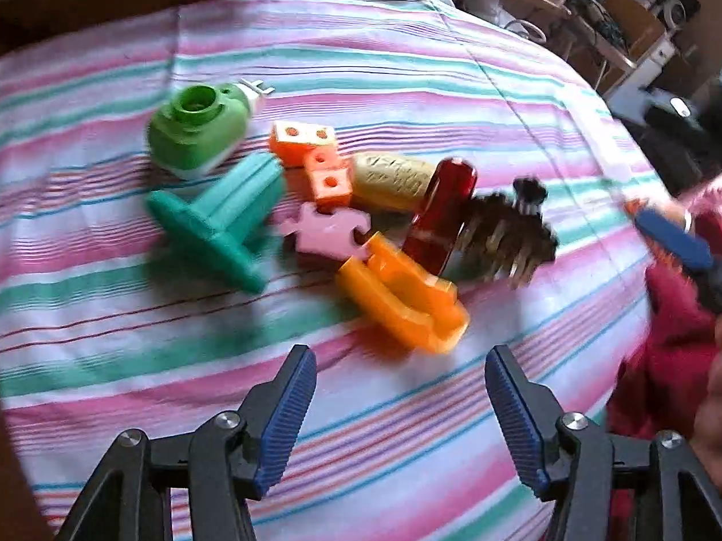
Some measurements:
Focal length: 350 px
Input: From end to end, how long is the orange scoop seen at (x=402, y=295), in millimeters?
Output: Approx. 64 mm
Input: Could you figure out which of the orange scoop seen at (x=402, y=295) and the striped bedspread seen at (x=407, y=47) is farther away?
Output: The striped bedspread
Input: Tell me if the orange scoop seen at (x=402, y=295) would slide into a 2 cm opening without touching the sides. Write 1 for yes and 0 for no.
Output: 0
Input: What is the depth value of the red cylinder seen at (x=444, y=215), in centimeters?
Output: Approx. 18.9 cm
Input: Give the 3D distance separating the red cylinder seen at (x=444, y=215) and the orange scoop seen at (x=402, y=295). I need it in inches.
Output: Approx. 1.9 in
